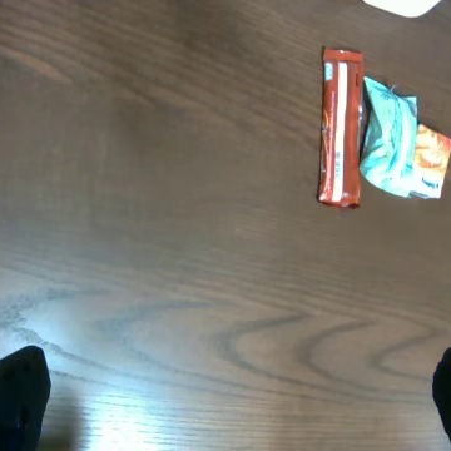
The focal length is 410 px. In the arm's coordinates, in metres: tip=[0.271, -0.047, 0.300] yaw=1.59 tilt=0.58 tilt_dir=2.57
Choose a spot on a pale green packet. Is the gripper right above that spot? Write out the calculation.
Pale green packet: at (390, 142)
Spot straight below the gripper: (125, 265)
Offset right in the image ≈ 0.277 m
Offset up in the image ≈ 0.134 m
Image right, in the arm's axes = (cos(yaw), sin(yaw)) = (cos(1.59), sin(1.59)) = (-0.019, 1.000)
Image up, in the arm's axes = (-sin(yaw), cos(yaw)) = (-1.000, -0.019)
Move = offset right * image right + offset up * image up = 0.277 * (-0.019, 1.000) + 0.134 * (-1.000, -0.019) = (-0.139, 0.274) m
Goal = tip + move = (0.271, -0.047) + (-0.139, 0.274) = (0.132, 0.227) m
Length of the move = sqrt((-0.139)^2 + 0.274^2) = 0.307 m
Lined up (within 0.02 m)? 0.307 >= 0.02, so no
